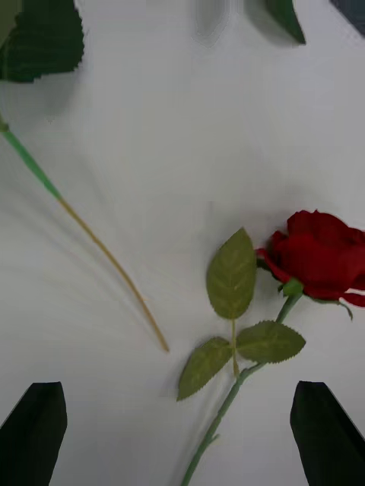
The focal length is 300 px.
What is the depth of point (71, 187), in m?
0.190
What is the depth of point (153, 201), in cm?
21.4
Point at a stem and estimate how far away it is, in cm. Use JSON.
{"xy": [11, 139], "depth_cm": 17.1}
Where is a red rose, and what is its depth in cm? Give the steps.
Location: (325, 255)
Opposite edges: (308, 295), (322, 213)
Span in the image = √((322 - 308)² + (295 - 213)²) = 83 px
Real span ≈ 5.9 cm
Distance from the camera = focal length · real span / span in the image = 300 · 5.9 / 83 = 21.3 cm
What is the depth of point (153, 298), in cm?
21.8
